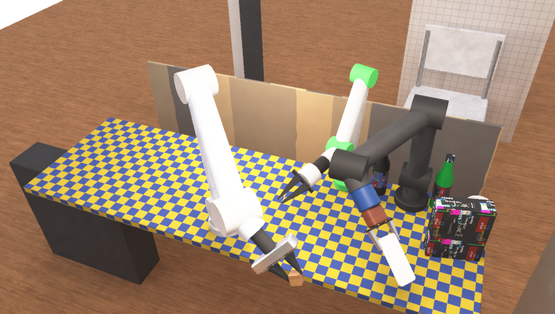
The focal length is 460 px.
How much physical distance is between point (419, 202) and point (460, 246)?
0.801ft

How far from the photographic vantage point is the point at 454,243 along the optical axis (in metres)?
1.465

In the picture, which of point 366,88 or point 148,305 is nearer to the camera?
point 366,88

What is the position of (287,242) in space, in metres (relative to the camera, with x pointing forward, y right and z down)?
(1.162, 0.025, 0.215)

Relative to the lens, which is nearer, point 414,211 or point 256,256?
point 256,256

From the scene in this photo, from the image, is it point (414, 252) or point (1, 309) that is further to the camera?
point (1, 309)

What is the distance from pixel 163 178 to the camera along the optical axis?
1.862m

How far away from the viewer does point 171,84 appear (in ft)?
8.011

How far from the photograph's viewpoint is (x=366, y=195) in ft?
4.335

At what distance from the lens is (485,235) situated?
1423mm

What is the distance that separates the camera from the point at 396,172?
2.211 m

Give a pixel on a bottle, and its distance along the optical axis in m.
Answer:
(444, 179), 1.597 m

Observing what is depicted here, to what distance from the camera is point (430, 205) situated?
1.699m

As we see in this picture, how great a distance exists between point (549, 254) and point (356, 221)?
0.698 metres

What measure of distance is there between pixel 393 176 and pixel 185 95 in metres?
1.233

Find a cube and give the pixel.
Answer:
(296, 278)

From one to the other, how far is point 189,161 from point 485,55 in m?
1.756

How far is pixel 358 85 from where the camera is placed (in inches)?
60.78

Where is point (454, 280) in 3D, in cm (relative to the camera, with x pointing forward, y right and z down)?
(144.4, 55.2, 38.7)

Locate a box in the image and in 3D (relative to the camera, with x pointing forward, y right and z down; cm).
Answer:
(459, 227), at (142.2, 55.8, 21.8)
